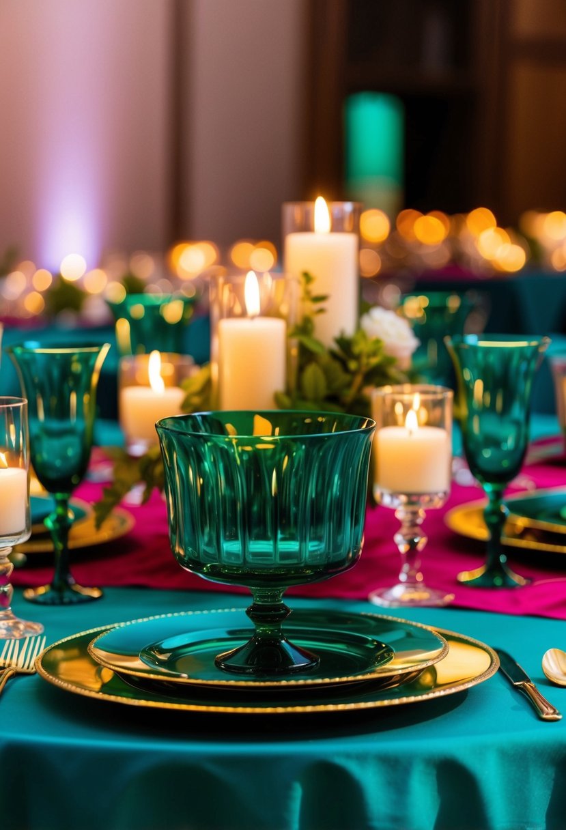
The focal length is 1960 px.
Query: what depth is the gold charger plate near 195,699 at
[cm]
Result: Roughly 131.4 centimetres.
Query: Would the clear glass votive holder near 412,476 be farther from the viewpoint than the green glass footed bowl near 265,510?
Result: Yep.
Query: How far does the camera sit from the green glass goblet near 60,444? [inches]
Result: Roughly 67.2 inches.
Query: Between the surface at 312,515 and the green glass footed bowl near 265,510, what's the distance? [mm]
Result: Roughly 33 millimetres.
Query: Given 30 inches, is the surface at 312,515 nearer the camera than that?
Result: Nope.
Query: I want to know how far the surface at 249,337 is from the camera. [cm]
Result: Roughly 176.1 centimetres.
